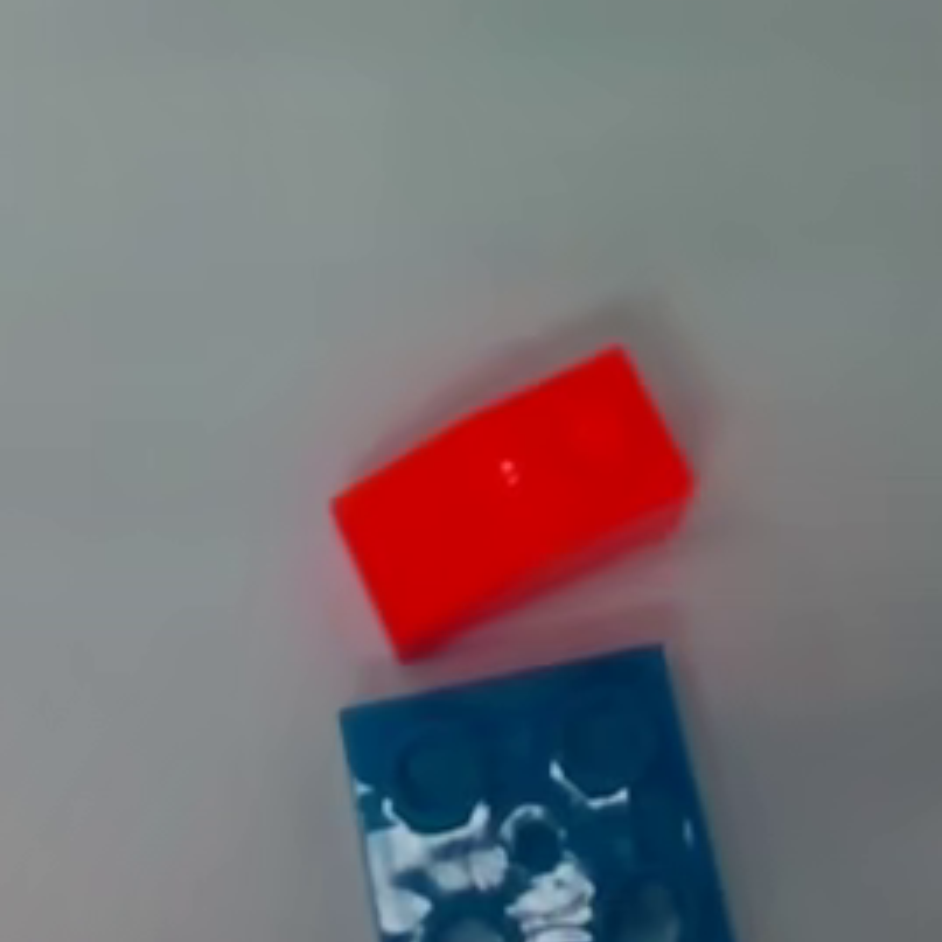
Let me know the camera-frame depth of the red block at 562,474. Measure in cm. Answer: 19 centimeters
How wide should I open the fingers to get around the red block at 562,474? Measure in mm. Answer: 16 millimeters
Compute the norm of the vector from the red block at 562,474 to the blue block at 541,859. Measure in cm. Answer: 3 centimeters
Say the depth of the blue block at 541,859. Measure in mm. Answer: 188 millimeters
